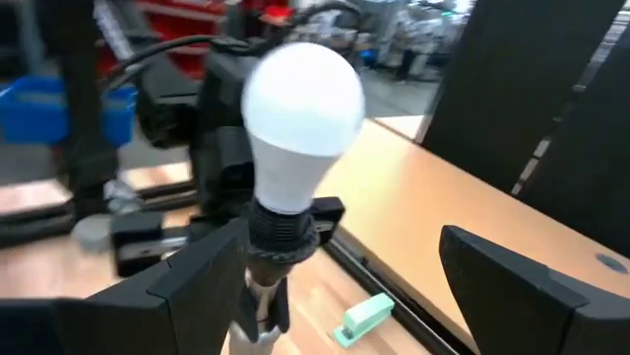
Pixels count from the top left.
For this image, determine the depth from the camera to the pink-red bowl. There isn't a pink-red bowl in this view.
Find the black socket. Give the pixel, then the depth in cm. (281, 229), 18.0 cm
